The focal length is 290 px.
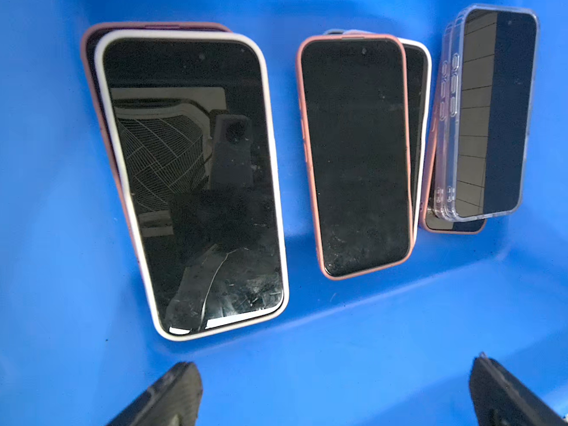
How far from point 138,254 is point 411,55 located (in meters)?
0.20

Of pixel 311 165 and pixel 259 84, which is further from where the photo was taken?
pixel 311 165

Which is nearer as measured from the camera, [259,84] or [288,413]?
[259,84]

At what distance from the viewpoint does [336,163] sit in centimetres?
18.6

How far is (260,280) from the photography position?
179 millimetres

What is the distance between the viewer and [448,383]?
180mm

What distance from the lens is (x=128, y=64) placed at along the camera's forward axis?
0.14 meters

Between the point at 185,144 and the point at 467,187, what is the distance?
206 mm

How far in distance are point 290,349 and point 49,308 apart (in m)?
0.14

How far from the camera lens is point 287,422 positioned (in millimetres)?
176

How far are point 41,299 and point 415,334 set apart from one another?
22.8 cm

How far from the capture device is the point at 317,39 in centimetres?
17.0

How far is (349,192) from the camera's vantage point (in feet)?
0.63

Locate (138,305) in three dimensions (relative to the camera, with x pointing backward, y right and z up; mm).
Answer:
(-204, -92, -56)

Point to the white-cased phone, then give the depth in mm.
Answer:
(194, 181), 160 mm

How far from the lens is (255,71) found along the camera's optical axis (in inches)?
5.99

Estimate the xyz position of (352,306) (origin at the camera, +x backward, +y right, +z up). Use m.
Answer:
(-0.246, 0.060, -0.075)

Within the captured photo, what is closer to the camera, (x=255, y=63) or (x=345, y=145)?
(x=255, y=63)
